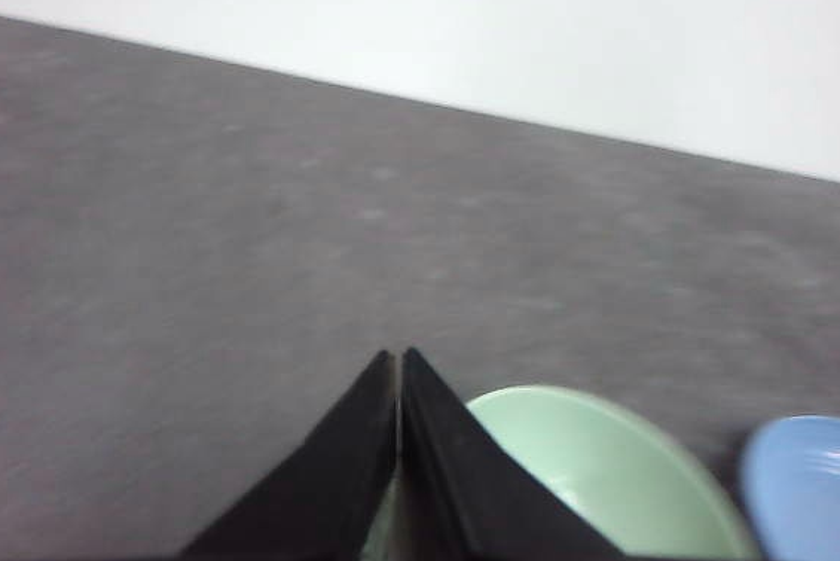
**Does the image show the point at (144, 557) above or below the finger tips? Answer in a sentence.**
The point at (144, 557) appears below the finger tips in the image.

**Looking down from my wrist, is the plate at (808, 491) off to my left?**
no

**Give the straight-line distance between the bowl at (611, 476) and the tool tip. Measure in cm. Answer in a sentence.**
The gap between the jaw tips and the bowl at (611, 476) is about 24.0 cm.

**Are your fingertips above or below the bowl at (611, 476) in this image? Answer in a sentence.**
The fingertips appear above the bowl at (611, 476) in the image.

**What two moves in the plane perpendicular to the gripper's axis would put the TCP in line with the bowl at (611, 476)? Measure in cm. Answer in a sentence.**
The alignment correction needed for the bowl at (611, 476) in the tool frame is 9.9 cm right and 15.9 cm down.

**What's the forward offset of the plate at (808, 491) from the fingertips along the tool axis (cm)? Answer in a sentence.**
To be level with the plate at (808, 491), the gripper must still advance 19.6 cm.

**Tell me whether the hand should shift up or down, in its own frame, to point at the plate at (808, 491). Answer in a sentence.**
For pointing at the plate at (808, 491), the required vertical shift in the gripper's frame is down.

